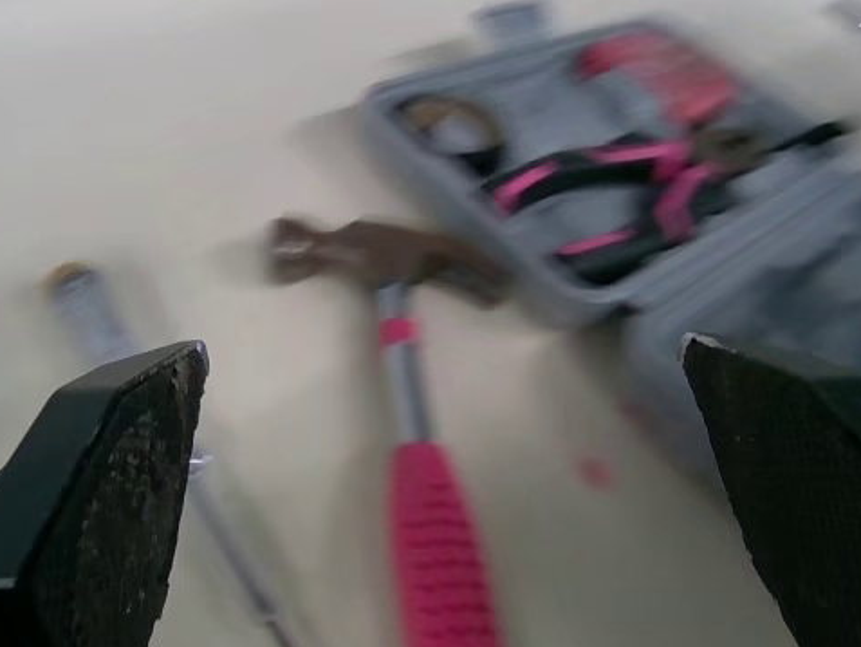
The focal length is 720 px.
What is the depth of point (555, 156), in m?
0.24
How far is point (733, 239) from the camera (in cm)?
22.7
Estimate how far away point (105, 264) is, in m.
0.19
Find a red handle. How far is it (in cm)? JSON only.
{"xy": [444, 595], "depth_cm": 14.2}
